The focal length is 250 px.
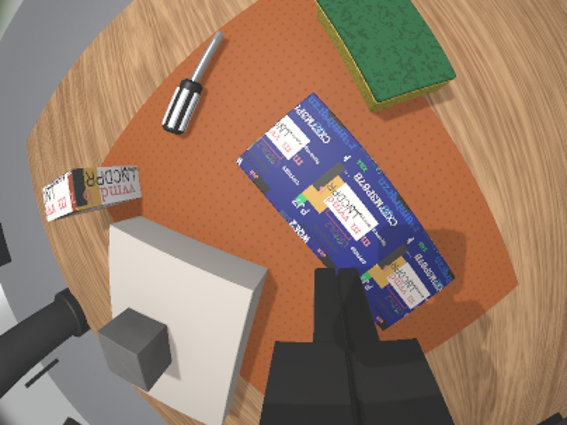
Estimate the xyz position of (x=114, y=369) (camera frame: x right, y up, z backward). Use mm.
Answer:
(-176, -148, -176)

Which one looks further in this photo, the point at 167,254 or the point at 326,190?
the point at 167,254

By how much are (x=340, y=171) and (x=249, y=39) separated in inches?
6.40

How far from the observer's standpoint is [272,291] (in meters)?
0.24

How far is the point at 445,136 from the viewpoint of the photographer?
0.604 ft

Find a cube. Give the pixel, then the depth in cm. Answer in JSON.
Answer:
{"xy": [136, 348], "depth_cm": 16.9}

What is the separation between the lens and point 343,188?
175 mm

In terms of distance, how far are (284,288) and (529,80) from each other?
355 mm

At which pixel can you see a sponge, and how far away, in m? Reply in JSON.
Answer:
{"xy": [383, 41], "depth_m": 0.149}

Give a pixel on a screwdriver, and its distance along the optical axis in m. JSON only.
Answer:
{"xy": [188, 93], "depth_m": 0.202}

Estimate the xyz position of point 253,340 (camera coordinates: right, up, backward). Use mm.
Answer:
(-37, -141, -253)

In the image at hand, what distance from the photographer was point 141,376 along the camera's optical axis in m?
0.17

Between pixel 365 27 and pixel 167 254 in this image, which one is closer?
pixel 365 27

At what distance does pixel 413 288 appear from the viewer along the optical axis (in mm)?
175

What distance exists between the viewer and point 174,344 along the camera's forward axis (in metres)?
0.22

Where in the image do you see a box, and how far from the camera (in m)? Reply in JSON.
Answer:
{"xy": [347, 209], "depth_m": 0.177}

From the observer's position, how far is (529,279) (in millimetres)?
180

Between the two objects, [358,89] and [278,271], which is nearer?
[358,89]

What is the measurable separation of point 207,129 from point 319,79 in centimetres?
11.3

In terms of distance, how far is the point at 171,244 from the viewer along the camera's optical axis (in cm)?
21.7

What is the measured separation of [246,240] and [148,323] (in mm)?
131
